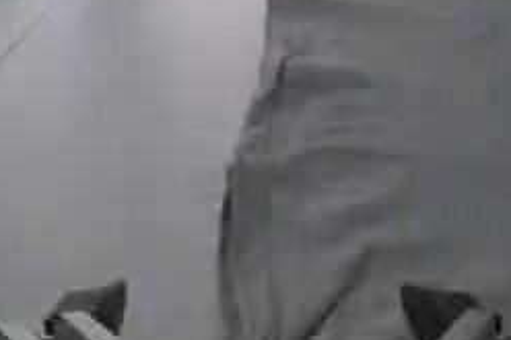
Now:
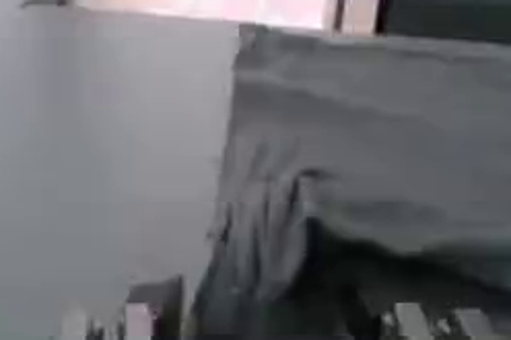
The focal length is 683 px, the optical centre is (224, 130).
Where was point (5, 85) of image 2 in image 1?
[97, 15]
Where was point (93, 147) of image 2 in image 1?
[168, 46]
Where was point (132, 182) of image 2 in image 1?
[198, 63]
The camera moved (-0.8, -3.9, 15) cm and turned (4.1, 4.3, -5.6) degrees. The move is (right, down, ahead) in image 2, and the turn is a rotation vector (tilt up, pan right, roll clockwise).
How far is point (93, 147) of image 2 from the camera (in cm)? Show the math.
Match in image 1: (168, 46)
Lens distortion: small
Without the rotation = (168, 46) rotated by (-4.1, -4.3, 5.6) degrees = (123, 87)
Shift in y = 87 − 147 = -60 px
Pixels from centre = 87 − 130 = -43 px
Depth = (focal length × move down − pixels from centre × move ahead) ÷ shift = (683 × (-3.9) − (-43) × 15) ÷ (-60) = (-2663.7 − (-645)) ÷ (-60) = -2018.7 ÷ (-60) = 33.6 cm
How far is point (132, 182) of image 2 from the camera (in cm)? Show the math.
Match in image 1: (198, 63)
Lens distortion: small
Without the rotation = (198, 63) rotated by (-4.1, -4.3, 5.6) degrees = (151, 107)
Shift in y = 107 − 182 = -75 px
Pixels from centre = 107 − 130 = -23 px
Depth = (focal length × move down − pixels from centre × move ahead) ÷ shift = (683 × (-3.9) − (-23) × 15) ÷ (-75) = (-2663.7 − (-345)) ÷ (-75) = -2318.7 ÷ (-75) = 30.9 cm
